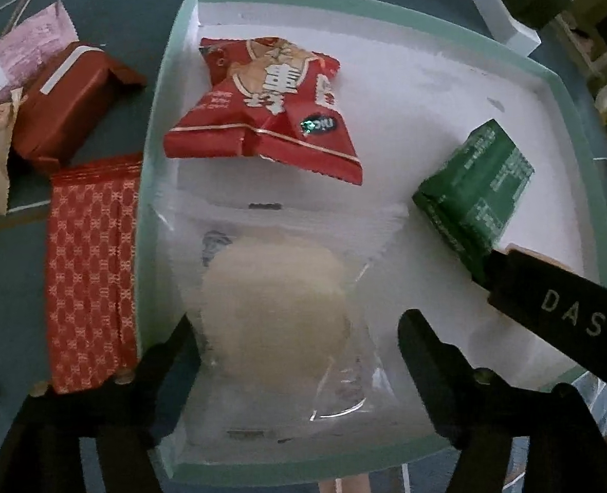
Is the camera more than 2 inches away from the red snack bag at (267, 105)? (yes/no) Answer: Yes
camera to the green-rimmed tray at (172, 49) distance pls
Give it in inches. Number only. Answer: 4.5
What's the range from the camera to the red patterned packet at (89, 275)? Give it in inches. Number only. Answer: 4.5
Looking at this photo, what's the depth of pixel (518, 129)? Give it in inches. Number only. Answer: 7.2
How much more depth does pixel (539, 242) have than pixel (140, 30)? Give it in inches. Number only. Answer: 1.1
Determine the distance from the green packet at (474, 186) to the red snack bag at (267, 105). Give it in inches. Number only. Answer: 3.9
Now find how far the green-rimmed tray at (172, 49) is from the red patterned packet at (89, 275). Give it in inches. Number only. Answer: 4.3
